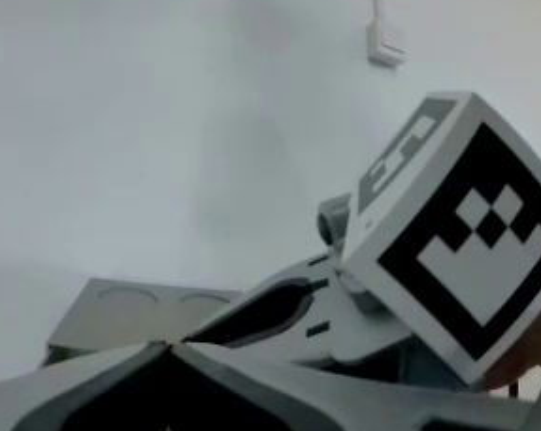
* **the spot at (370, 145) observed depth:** 66.9 centimetres
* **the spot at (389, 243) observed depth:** 8.4 centimetres
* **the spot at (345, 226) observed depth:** 14.4 centimetres
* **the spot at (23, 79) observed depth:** 39.6 centimetres
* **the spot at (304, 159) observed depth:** 61.5 centimetres
